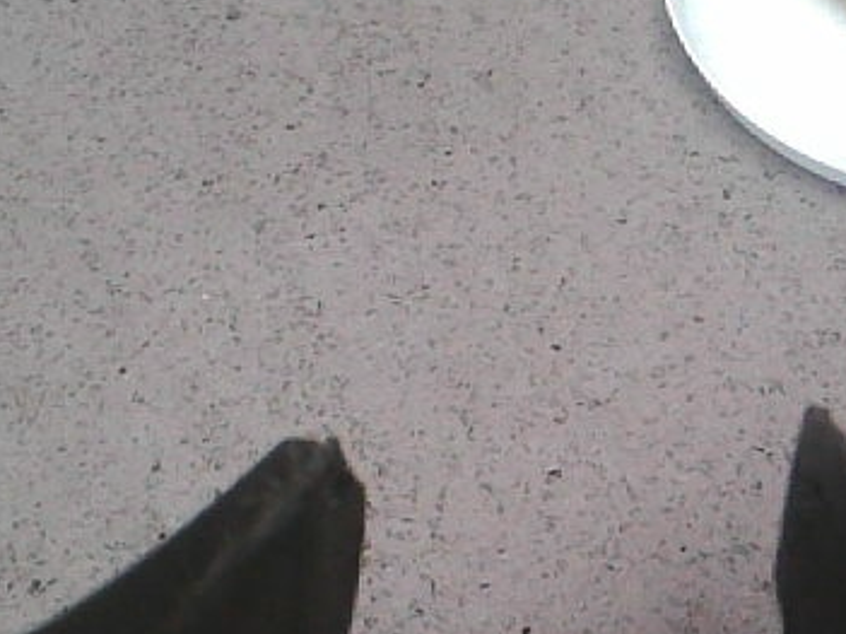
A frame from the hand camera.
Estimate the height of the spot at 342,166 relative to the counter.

About 0.0 cm

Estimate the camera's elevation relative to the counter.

About 30.1 cm

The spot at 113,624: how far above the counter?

About 22.0 cm

